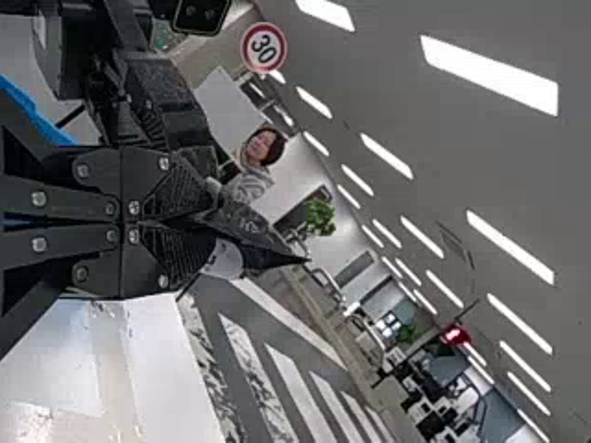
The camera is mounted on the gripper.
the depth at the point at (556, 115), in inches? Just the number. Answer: 96.3
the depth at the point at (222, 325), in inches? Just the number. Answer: 130.7
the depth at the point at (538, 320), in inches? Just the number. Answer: 203.6
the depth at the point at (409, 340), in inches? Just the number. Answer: 327.4
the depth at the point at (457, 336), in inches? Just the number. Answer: 253.4
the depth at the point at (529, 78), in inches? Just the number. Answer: 91.1
